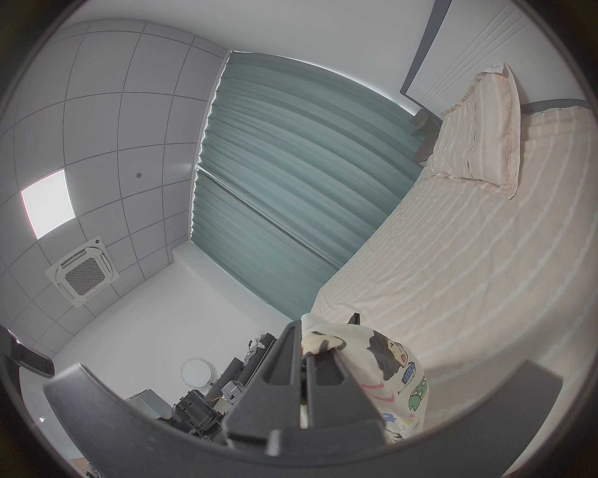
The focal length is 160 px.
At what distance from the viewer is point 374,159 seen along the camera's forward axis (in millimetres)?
1305

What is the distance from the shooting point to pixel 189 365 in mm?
1744

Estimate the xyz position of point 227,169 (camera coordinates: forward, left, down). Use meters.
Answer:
(1.922, 0.943, -0.921)

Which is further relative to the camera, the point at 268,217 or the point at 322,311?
the point at 268,217

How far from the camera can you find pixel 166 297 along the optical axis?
7.513ft

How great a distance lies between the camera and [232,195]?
207.1cm

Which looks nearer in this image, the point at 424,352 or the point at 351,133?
the point at 424,352

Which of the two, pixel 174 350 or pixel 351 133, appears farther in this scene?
pixel 174 350

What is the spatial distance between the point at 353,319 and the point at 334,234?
1180mm

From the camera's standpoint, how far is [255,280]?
2666 millimetres

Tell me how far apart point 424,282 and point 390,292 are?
17.9 centimetres

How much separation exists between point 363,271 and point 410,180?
0.99 meters

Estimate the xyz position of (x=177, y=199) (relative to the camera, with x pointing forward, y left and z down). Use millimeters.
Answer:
(2146, 1930, -623)

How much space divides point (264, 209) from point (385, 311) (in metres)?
1.74

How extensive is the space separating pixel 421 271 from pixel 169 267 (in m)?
3.79

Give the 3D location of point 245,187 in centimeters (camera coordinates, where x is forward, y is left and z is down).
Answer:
(193.3, 67.1, -65.5)

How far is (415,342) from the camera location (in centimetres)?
32.7

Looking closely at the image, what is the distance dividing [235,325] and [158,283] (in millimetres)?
1662

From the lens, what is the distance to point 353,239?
171.2cm

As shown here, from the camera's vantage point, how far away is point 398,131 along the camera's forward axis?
1128 mm

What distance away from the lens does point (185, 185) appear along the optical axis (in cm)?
215.7

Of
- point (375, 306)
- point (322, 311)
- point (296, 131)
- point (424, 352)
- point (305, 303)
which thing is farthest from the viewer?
point (305, 303)

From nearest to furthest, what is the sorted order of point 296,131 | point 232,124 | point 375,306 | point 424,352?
point 424,352
point 375,306
point 296,131
point 232,124
